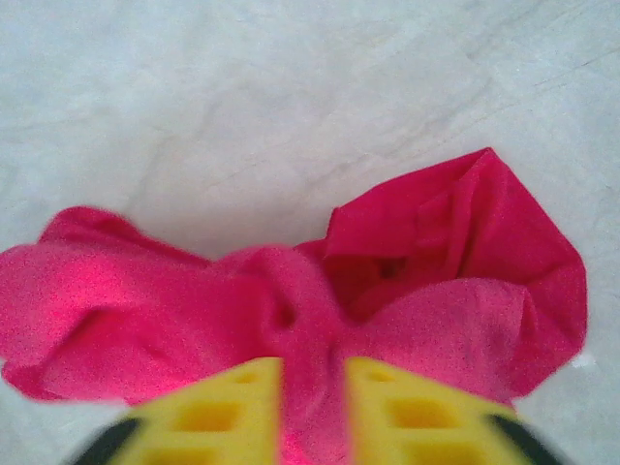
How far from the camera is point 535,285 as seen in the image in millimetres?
251

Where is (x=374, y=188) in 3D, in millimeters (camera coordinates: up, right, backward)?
(36, 54, -298)

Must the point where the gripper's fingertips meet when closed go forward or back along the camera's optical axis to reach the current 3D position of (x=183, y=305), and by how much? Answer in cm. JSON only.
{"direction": "forward", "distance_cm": 12.9}

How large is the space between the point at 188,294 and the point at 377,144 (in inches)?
6.98

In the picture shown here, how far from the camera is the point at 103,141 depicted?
0.37 metres

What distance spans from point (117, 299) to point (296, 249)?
143 mm

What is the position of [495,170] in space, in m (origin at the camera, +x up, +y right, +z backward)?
(0.044, 0.133, -0.265)

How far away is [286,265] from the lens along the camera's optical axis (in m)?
0.25

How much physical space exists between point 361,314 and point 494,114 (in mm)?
170

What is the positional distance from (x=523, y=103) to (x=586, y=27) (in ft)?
0.18

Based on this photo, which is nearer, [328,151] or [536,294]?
[536,294]

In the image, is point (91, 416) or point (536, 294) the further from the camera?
point (91, 416)

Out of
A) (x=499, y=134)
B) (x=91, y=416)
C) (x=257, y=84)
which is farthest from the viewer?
(x=91, y=416)

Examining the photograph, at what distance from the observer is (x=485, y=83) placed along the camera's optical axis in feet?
0.87

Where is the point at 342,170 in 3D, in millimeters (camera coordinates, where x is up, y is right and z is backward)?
(50, 30, -306)

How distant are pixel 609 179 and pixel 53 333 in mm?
368

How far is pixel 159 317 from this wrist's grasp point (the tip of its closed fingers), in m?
0.15

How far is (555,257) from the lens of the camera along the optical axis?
0.841 ft

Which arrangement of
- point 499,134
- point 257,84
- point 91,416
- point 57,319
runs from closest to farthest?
point 57,319
point 499,134
point 257,84
point 91,416

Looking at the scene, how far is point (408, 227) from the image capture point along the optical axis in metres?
0.28

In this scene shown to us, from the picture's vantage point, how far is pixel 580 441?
28.1cm

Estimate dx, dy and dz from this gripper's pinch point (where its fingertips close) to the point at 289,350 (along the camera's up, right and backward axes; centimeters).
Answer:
(-3.1, -1.1, -12.4)

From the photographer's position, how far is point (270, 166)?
0.32 meters

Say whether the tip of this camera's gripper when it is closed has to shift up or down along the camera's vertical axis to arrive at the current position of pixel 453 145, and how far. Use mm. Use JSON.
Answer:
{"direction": "up", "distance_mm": 100}

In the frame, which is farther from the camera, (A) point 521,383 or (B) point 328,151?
(B) point 328,151

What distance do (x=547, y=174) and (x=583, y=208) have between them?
0.108 ft

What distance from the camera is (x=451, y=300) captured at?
22.9 centimetres
